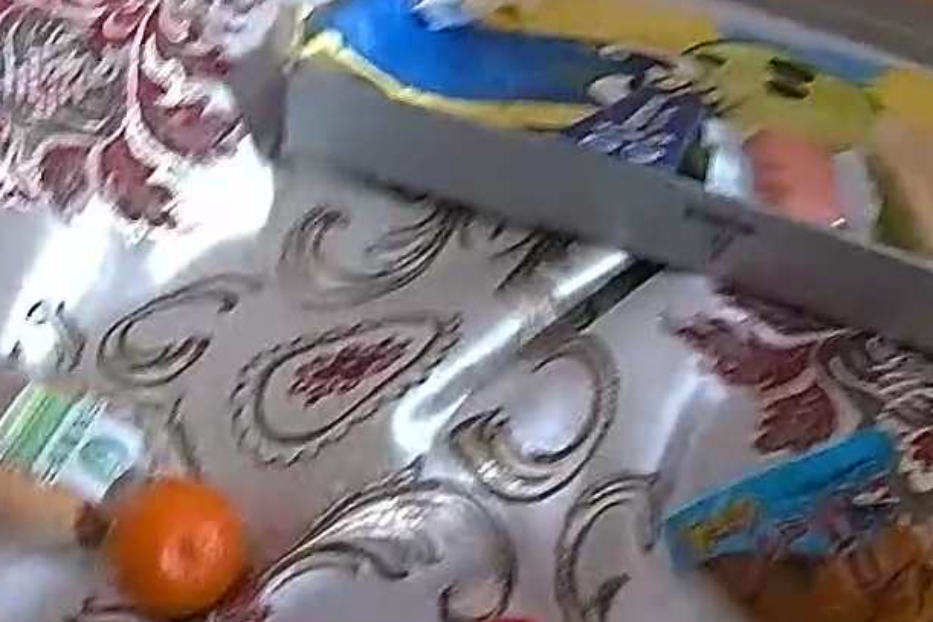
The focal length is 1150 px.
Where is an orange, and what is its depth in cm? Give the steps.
Pixel: (173, 549)
Edge pixels: (146, 484), (207, 607)
Span in the image = sqrt((207 - 146)^2 + (607 - 484)^2) = 137 px
Real span ≈ 3.8 cm
Depth = focal length * real span / span in the image = 1150 * 3.8 / 137 = 31.9 cm
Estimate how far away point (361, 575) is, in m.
0.318
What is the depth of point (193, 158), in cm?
41.8
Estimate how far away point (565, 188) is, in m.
0.385
